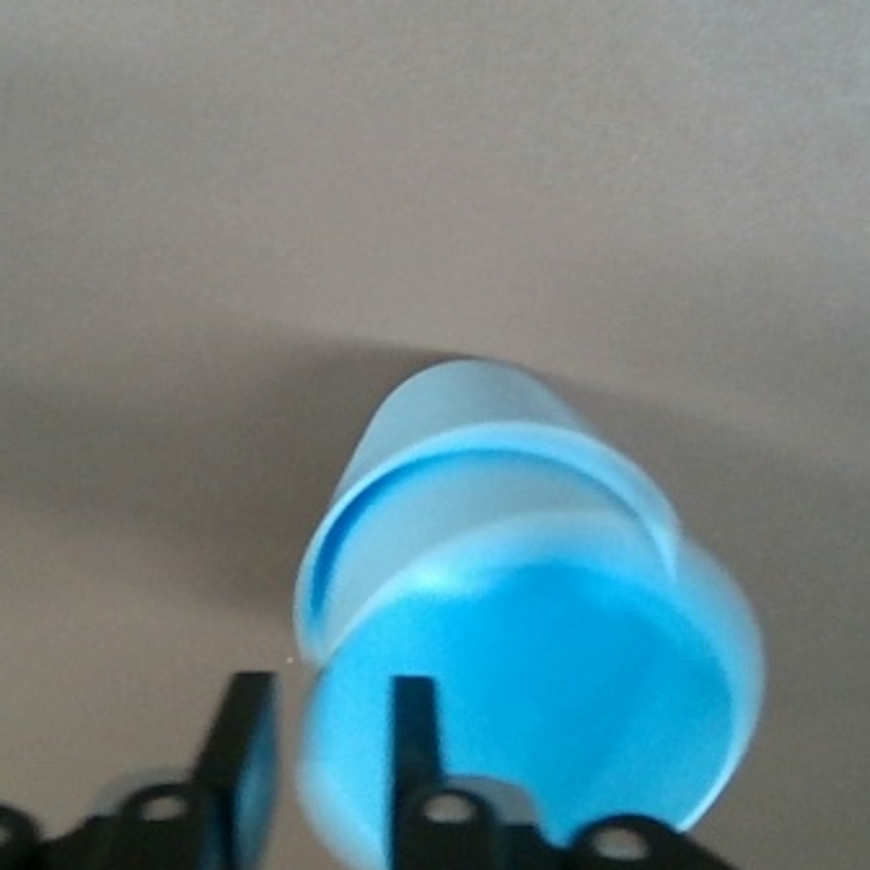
Q1. How big a vertical shift, in the gripper's own frame, aims the gripper at the cup? I need it in millimetres. Answer in a sentence.
A1. To line the gripper up with the cup in its own frame, it must move 35 mm up.

Q2. Left or right of the gripper: the cup? Answer in a sentence.
A2. Relative to the gripper, the cup is on the right.

